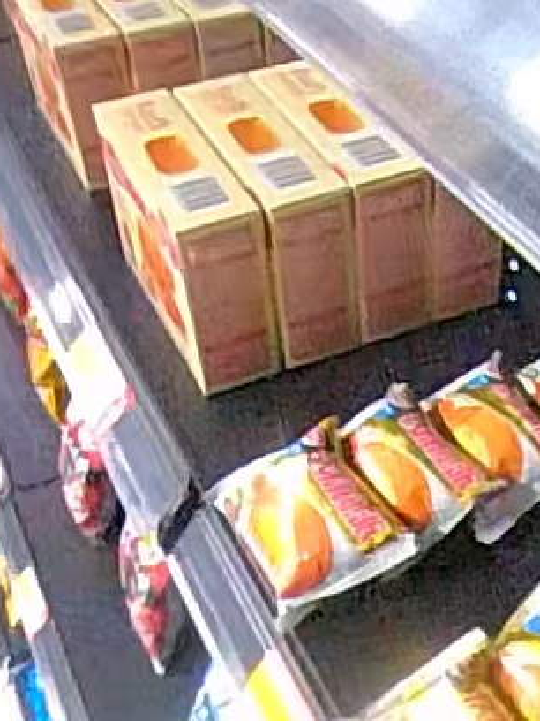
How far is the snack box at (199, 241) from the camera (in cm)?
65.7
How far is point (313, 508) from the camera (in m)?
0.517
